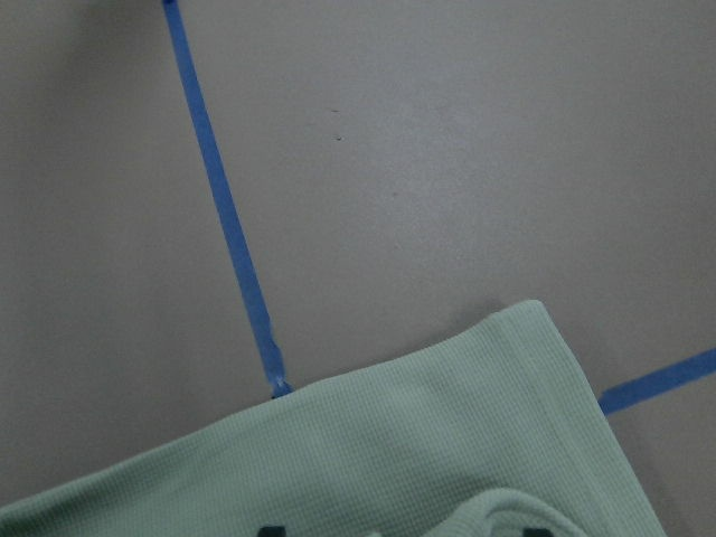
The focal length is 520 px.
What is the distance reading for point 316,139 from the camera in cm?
30.7

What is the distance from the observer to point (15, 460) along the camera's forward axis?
0.797 feet

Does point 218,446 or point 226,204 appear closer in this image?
point 218,446

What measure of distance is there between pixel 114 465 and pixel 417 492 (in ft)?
0.45

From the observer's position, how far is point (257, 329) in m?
0.26

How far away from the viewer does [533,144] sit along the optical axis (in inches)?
11.58

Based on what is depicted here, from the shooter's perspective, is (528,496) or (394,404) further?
(394,404)

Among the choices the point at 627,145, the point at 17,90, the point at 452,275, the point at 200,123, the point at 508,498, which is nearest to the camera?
the point at 508,498

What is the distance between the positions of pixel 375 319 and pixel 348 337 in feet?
0.05

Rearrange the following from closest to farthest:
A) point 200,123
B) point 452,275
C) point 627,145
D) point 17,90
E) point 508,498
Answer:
point 508,498 → point 452,275 → point 627,145 → point 200,123 → point 17,90

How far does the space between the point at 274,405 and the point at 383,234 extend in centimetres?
10.4

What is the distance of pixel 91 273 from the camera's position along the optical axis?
0.28 meters

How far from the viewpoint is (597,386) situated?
0.770 ft

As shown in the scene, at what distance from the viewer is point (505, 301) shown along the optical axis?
0.845 feet

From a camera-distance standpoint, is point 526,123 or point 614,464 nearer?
point 614,464

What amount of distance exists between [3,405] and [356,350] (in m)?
0.18

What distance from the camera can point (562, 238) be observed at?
0.27 m

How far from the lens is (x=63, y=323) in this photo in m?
0.27

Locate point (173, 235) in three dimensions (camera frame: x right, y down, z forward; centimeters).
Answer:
(-10.3, -1.7, 28.7)

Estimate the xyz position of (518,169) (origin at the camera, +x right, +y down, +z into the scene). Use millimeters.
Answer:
(89, -54, 288)

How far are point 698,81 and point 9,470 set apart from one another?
42.4cm

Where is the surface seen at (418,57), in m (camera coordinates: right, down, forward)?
(0.038, -0.133, 0.328)

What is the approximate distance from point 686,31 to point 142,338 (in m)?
0.37
